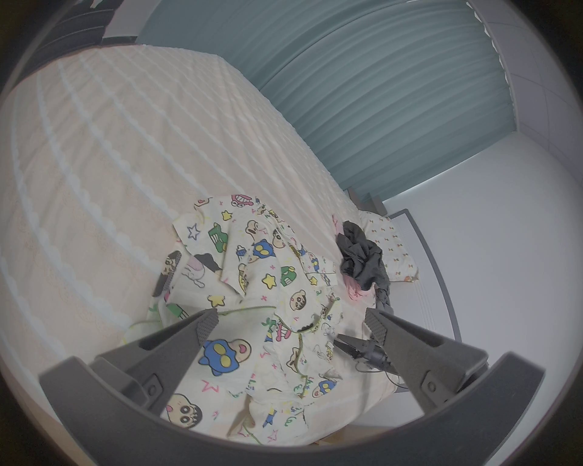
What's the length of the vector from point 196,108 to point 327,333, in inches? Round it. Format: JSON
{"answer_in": 27}
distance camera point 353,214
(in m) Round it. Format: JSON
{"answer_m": 1.14}
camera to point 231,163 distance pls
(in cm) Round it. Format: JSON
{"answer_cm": 34}
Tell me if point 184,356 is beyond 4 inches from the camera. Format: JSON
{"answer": false}
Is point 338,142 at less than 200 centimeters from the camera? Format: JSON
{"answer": true}
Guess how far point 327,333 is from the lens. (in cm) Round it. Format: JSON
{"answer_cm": 36}
